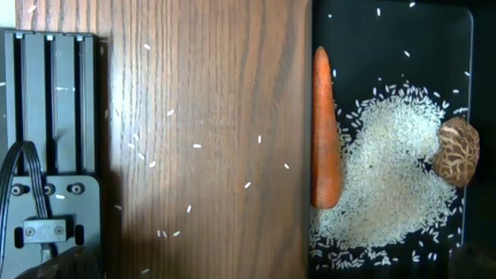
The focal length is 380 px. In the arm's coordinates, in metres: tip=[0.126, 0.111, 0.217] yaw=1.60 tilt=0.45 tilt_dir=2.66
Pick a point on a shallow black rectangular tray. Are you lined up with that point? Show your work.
Shallow black rectangular tray: at (452, 29)
Going straight down, the gripper lands at: (212, 153)
Offset right in the picture ≈ 0.223 m
Offset up in the picture ≈ 0.115 m
Picture right, in the arm's axes = (cos(yaw), sin(yaw)) = (cos(1.60), sin(1.60)) = (-0.029, 1.000)
Picture up, in the arm's axes = (-sin(yaw), cos(yaw)) = (-1.000, -0.029)
Move = offset right · picture right + offset up · picture up = 0.223 · (-0.029, 1.000) + 0.115 · (-1.000, -0.029) = (-0.121, 0.220) m
Target = tip + move = (0.126, 0.111) + (-0.121, 0.220) = (0.005, 0.331) m
Distance to move = √((-0.121)² + 0.220²) = 0.251 m
Lined up (within 0.02 m)? 0.251 ≥ 0.02, so no
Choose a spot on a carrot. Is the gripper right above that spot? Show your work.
Carrot: at (327, 158)
Going straight down, the gripper lands at: (212, 153)
Offset right in the picture ≈ 0.092 m
Offset up in the picture ≈ -0.003 m
Picture right, in the arm's axes = (cos(yaw), sin(yaw)) = (cos(1.60), sin(1.60)) = (-0.029, 1.000)
Picture up, in the arm's axes = (-sin(yaw), cos(yaw)) = (-1.000, -0.029)
Move = offset right · picture right + offset up · picture up = 0.092 · (-0.029, 1.000) + (-0.003) · (-1.000, -0.029) = (0.000, 0.092) m
Target = tip + move = (0.126, 0.111) + (0.000, 0.092) = (0.126, 0.203) m
Distance to move = √(0.000² + 0.092²) = 0.092 m
Lined up (within 0.02 m)? 0.092 ≥ 0.02, so no
